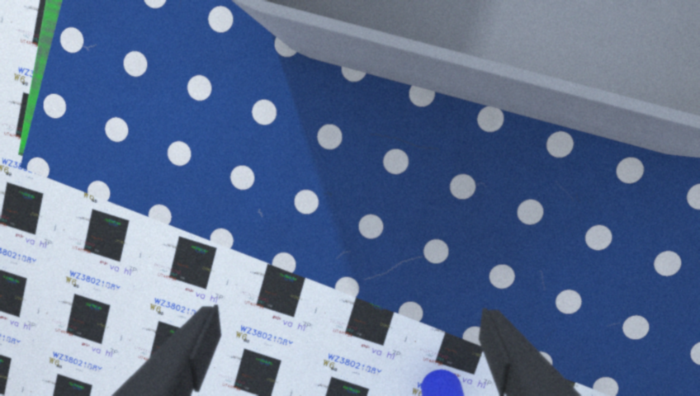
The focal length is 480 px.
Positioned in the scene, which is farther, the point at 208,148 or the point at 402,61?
the point at 208,148

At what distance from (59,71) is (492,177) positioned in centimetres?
17.6

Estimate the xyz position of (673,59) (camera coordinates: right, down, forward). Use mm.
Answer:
(114, -49, 169)

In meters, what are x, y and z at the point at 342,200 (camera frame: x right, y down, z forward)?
(-0.003, 0.001, 0.189)

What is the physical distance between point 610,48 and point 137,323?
1.17m

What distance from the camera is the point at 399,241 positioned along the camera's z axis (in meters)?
0.19

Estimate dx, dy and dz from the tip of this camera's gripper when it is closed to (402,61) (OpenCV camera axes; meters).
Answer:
(0.014, -0.065, 0.019)

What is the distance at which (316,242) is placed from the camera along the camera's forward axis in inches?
7.59

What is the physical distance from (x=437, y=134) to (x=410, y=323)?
3.073 ft

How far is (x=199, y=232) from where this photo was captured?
197mm

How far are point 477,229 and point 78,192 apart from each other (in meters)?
1.12

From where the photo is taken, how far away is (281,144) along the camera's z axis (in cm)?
18.9

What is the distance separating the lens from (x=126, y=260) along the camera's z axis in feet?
3.62

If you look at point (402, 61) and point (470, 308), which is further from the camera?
point (470, 308)

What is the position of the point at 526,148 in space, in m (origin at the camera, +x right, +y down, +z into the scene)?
(0.066, -0.019, 0.181)

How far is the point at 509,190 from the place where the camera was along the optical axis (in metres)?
0.18

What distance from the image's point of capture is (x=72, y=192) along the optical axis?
43.03 inches

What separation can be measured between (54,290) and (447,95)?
122.3cm

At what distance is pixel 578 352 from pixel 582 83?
4.07 inches

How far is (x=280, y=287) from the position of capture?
107.9 cm

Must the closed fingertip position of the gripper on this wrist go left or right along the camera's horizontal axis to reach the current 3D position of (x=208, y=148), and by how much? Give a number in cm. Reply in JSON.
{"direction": "left", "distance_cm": 5.6}

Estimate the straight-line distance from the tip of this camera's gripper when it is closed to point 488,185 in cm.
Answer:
9.7

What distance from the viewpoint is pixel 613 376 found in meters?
0.19
